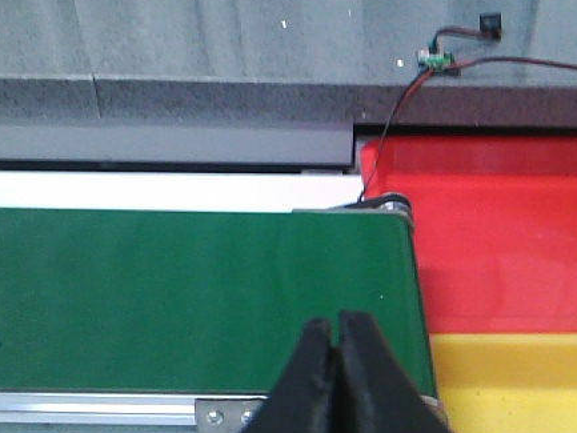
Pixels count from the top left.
A hand reaching in from which edge of the photo is less likely to knock the red tray located at (547, 236), left or right? left
Which half of the frame is the better place to drop a tool that must not touch the part of the red tray located at (547, 236), left or right? left
